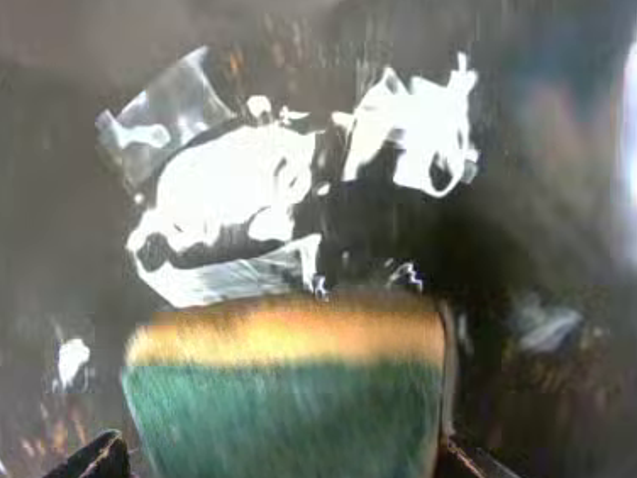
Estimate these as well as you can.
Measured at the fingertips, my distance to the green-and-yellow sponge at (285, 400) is 2cm.
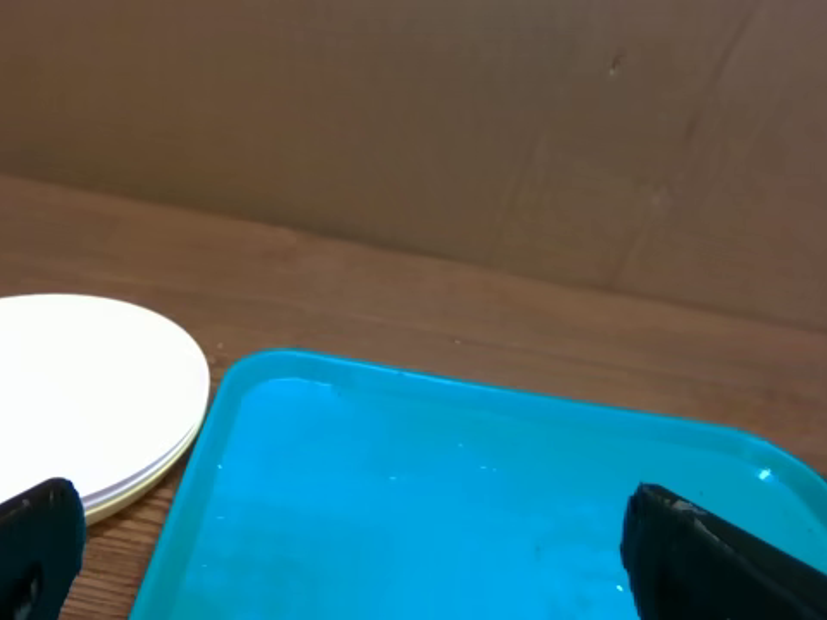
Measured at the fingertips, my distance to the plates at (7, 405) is 29cm.
